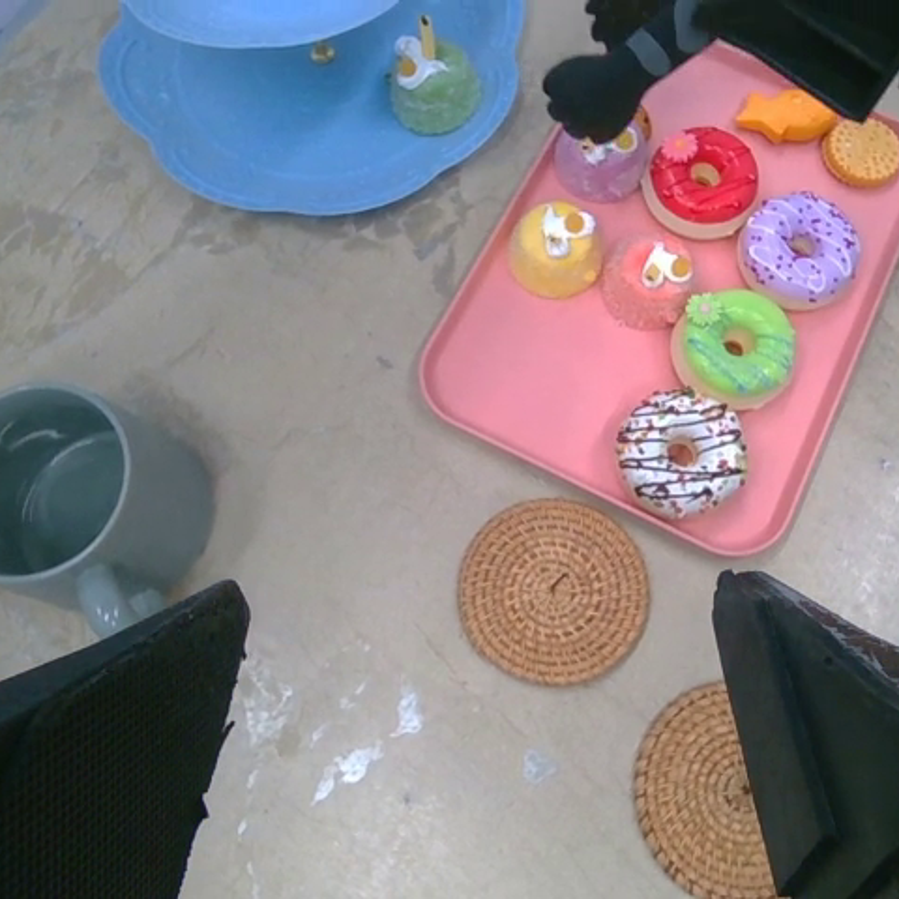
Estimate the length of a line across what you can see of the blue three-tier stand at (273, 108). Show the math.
Real size ~ 23.8 cm
Opposite edges: (113, 108), (510, 108)
Size in the image = 510 - 113 = 397 px
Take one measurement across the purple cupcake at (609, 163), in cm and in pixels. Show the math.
Real size ~ 5.2 cm
Opposite edges: (558, 175), (646, 155)
Size in the image = sqrt((646 - 558)**2 + (175 - 155)**2) = 90 px
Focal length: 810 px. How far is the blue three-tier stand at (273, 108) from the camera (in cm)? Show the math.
Depth = focal length * real size / size in the image = 810 * 23.8 / 397 = 48.6 cm
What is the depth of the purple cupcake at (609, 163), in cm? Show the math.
Depth = focal length * real size / size in the image = 810 * 5.2 / 90 = 46.8 cm
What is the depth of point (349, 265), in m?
0.477
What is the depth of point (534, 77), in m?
0.518
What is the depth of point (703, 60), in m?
0.522
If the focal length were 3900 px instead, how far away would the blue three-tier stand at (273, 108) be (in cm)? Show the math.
Depth = focal length * real size / size in the image = 3900 * 23.8 / 397 = 233.8 cm
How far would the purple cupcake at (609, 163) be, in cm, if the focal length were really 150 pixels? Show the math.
Depth = focal length * real size / size in the image = 150 * 5.2 / 90 = 8.7 cm
